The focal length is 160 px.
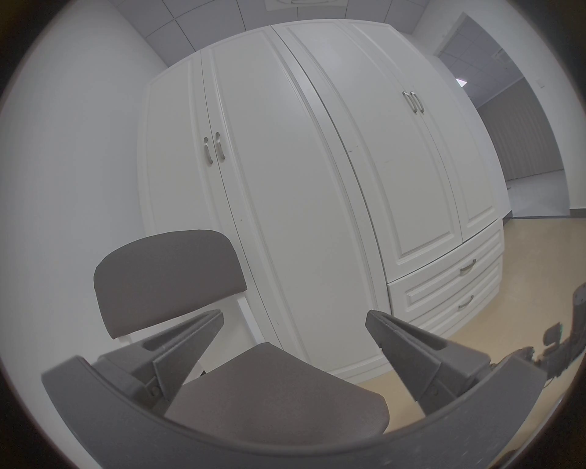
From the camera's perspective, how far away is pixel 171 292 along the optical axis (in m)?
0.30

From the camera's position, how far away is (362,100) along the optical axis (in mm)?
432

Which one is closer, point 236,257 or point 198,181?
point 236,257

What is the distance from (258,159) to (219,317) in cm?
47.2

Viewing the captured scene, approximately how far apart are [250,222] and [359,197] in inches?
13.23

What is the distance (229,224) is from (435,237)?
707 millimetres

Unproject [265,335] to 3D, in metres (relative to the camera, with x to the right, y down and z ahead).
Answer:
(-0.088, 0.342, 0.480)

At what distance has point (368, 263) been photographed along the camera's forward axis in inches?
17.92

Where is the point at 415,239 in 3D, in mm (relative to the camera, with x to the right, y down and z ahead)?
(415, 16, 446)

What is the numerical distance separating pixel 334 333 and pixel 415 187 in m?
0.57

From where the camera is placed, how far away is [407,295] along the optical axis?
17.46 inches

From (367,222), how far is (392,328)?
0.43m

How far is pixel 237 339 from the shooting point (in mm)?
482

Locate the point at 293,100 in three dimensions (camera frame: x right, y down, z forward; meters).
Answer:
(0.007, -0.464, 0.444)

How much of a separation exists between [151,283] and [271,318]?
359mm

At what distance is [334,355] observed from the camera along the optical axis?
47.3cm

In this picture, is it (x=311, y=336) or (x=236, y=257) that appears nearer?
(x=236, y=257)

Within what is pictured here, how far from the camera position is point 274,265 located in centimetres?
46.8

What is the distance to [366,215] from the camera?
0.45m

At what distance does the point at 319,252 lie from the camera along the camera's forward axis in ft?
1.51
